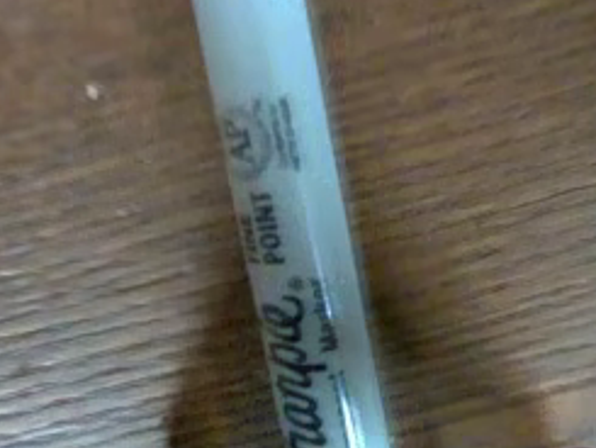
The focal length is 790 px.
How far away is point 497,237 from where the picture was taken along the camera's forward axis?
0.089 meters

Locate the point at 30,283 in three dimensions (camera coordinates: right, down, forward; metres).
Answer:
(-0.031, 0.007, 0.096)

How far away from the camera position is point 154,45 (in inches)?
3.43

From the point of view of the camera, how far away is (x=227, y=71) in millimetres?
79

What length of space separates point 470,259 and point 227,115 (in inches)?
1.27

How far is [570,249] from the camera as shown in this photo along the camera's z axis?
0.291 ft

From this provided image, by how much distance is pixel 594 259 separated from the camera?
8.9cm

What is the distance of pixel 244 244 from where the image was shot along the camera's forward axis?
0.084 meters

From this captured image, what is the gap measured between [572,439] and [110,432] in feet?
0.186

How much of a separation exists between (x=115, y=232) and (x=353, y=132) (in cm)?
3.0

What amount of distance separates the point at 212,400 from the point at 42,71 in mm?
42

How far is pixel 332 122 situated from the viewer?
8.7 centimetres

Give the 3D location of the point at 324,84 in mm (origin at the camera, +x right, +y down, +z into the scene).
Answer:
(3, -15, 86)

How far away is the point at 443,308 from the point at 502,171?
17mm

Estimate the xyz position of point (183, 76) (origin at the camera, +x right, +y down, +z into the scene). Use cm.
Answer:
(-1.2, -1.6, 8.8)

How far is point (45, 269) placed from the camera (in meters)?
0.095

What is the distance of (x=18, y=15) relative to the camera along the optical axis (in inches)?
3.45

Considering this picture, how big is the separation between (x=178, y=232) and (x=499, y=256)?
0.121 feet
